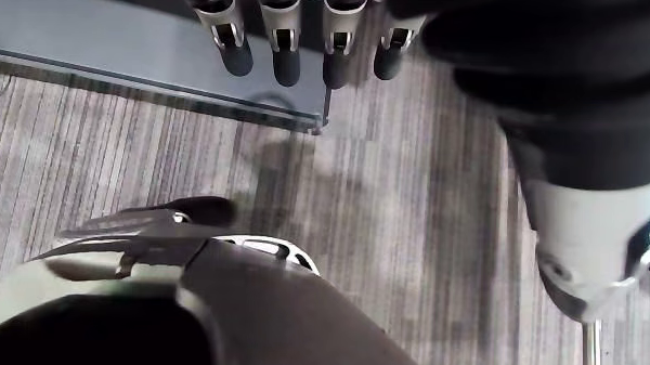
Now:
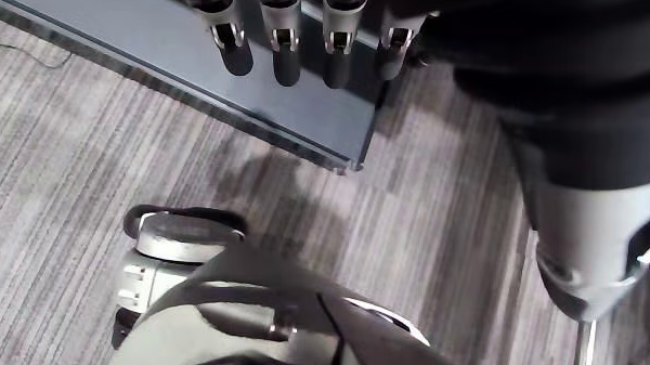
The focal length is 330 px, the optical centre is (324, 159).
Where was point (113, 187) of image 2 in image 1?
[90, 199]
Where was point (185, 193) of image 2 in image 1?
[164, 188]
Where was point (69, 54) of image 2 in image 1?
[9, 78]
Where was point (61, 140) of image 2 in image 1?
[25, 165]
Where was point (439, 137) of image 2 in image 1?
[408, 72]
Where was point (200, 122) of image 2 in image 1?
[160, 115]
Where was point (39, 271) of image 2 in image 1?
hidden
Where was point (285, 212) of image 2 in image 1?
[268, 184]
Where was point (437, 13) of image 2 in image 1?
on the gripper
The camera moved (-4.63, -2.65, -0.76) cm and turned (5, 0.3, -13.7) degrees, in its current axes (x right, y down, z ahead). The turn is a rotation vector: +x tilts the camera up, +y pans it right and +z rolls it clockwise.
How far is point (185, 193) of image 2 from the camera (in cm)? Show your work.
Same point in image 1: (164, 188)
Lens distortion: small
Without the rotation = (164, 188) rotated by (-5, -0.3, 13.7) degrees = (155, 178)
Shift in x = 155 - 185 = -30 px
Pixels from centre = 155 - 324 = -169 px
Depth = (focal length * move right - pixels from centre * move ahead) / shift = (330 * (-4.63) - (-169) * (-0.76)) / (-30) = (-1527.9 - 128.44) / (-30) = -1656.34 / (-30) = 55.2 cm
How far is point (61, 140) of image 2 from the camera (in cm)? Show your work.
Same point in image 1: (25, 165)
Lens distortion: small
Without the rotation = (25, 165) rotated by (-5, -0.3, 13.7) degrees = (27, 122)
Shift in x = 27 - 61 = -34 px
Pixels from centre = 27 - 324 = -297 px
Depth = (focal length * move right - pixels from centre * move ahead) / shift = (330 * (-4.63) - (-297) * (-0.76)) / (-34) = (-1527.9 - 225.72) / (-34) = -1753.62 / (-34) = 51.6 cm
